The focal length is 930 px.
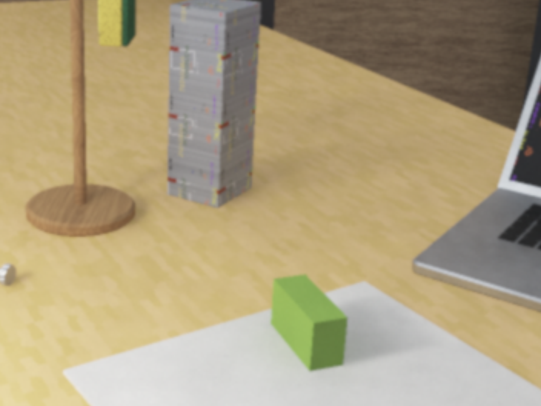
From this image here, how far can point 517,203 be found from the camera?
1013mm

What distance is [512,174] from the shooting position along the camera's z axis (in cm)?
105.3

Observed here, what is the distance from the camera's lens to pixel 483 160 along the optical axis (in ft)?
3.84

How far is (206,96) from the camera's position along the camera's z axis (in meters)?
0.95

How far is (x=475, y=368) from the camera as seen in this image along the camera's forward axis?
0.72 metres

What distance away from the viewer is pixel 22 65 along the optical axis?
4.873 ft

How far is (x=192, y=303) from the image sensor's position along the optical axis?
0.79 meters

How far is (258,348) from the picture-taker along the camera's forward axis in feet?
2.39
